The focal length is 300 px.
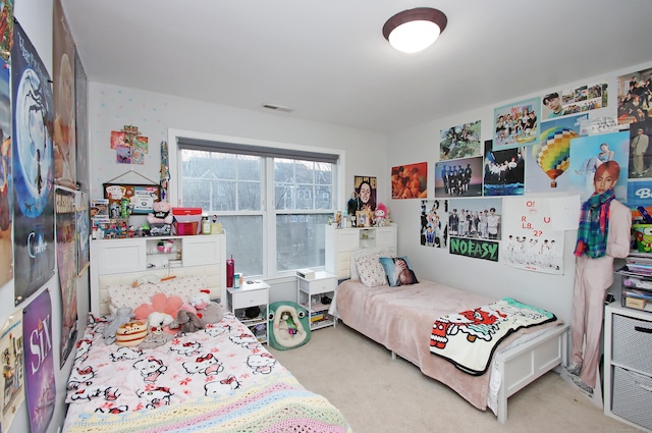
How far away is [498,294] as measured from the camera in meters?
3.09

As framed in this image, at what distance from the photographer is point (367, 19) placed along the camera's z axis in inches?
65.9

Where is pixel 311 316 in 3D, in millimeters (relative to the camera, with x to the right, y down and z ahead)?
(-176, 1192, 3562)

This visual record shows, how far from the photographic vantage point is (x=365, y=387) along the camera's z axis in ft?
8.06

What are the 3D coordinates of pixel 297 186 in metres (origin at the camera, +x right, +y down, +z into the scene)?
(-0.35, -0.37, 3.76)

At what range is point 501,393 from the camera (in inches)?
80.2

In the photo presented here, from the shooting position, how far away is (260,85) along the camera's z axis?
8.50 feet

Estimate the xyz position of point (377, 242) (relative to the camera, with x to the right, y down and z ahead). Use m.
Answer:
(0.69, 0.35, 3.99)

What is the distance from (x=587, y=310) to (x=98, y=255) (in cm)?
392

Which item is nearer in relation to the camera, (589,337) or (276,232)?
(589,337)

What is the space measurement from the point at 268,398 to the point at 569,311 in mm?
2654

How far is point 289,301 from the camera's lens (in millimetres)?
3629

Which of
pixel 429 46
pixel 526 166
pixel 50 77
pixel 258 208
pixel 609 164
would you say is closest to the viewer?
pixel 50 77

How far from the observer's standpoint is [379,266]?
3.64 meters

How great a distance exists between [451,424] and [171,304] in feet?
7.34

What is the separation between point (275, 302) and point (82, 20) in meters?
2.90

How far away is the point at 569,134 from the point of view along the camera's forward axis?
257 cm

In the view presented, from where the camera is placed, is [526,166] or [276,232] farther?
[276,232]

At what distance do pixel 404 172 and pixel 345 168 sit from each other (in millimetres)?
818

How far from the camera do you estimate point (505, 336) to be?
219 centimetres

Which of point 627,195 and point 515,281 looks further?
point 515,281

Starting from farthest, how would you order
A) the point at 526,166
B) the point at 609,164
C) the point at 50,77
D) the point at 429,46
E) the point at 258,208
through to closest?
1. the point at 258,208
2. the point at 526,166
3. the point at 609,164
4. the point at 429,46
5. the point at 50,77

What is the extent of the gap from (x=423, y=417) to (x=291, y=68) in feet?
8.93
